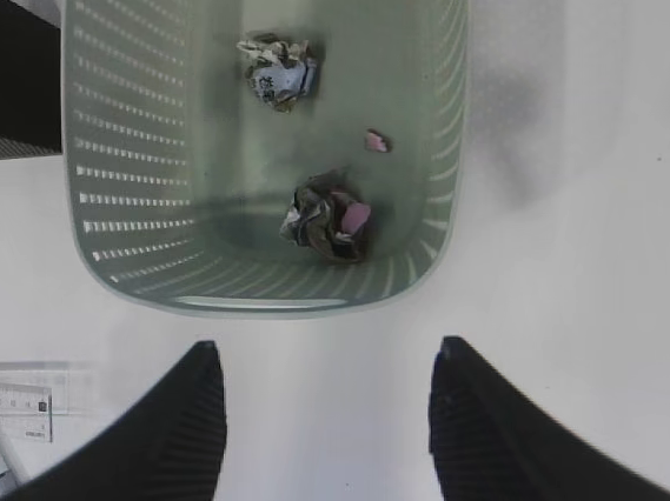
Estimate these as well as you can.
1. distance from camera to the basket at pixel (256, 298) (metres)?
About 0.229 m.
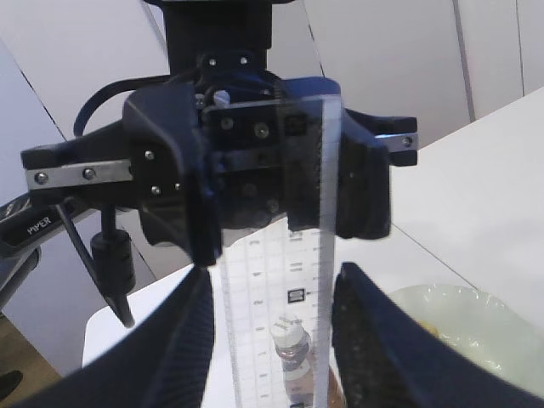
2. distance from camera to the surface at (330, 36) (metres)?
About 1.209 m.
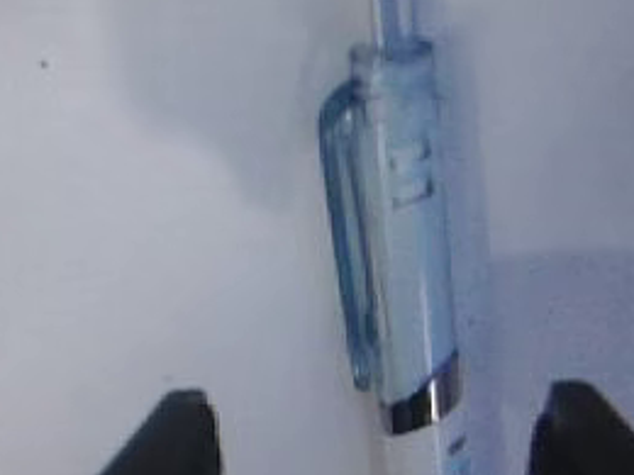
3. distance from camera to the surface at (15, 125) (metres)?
About 0.161 m.
